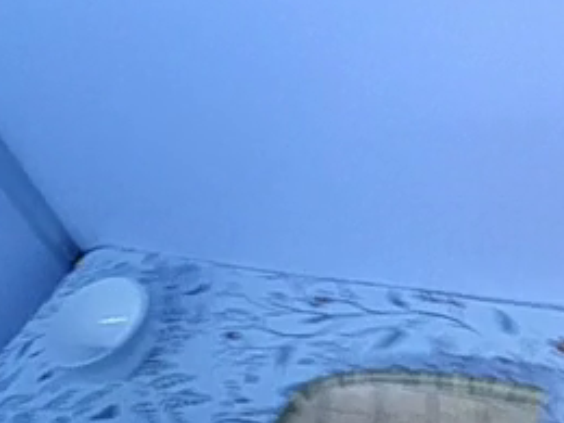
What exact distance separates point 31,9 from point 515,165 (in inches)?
17.99

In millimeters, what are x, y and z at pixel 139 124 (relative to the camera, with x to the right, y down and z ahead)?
(-137, -84, 702)

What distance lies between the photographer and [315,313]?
688mm

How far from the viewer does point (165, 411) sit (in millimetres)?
662

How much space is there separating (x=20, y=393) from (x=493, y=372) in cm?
49.8

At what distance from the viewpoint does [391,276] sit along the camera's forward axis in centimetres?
67.2

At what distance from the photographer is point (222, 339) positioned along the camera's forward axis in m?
0.71

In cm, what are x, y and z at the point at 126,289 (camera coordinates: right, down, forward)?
(-15.5, 7.9, 73.0)

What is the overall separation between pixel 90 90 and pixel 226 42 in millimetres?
199

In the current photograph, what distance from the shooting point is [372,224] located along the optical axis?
2.078 ft

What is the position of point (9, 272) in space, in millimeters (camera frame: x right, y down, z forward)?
(-348, 81, 905)

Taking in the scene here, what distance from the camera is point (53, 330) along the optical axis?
725 millimetres

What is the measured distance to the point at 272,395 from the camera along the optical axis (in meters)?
0.63

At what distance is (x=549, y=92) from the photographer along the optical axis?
45.4cm

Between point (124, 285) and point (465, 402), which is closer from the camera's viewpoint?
point (465, 402)

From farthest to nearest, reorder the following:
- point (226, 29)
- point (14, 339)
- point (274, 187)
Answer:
point (14, 339)
point (274, 187)
point (226, 29)

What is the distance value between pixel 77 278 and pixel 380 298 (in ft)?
1.36

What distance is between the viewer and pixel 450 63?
47.9 centimetres

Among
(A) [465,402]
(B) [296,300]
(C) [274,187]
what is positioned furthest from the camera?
(B) [296,300]

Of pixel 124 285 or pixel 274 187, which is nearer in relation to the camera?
pixel 274 187

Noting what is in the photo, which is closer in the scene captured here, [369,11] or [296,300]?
[369,11]

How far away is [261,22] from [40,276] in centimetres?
55.7

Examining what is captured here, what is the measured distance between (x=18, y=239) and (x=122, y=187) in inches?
8.25
